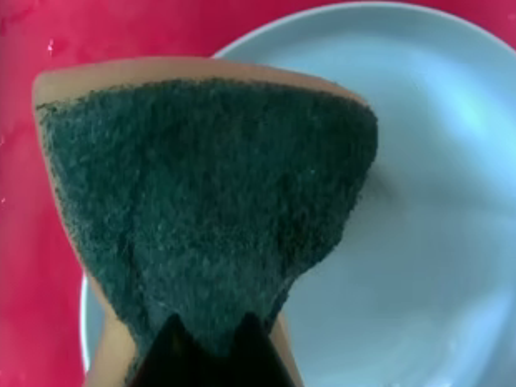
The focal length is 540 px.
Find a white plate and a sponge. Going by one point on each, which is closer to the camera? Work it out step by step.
White plate: at (441, 311), depth ≈ 20.6 cm
Sponge: at (208, 157), depth ≈ 8.6 cm
Compare the depths: 8.6 < 20.6
Closer: sponge
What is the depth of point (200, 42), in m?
0.17
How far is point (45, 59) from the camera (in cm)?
16.3
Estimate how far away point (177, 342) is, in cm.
8.0
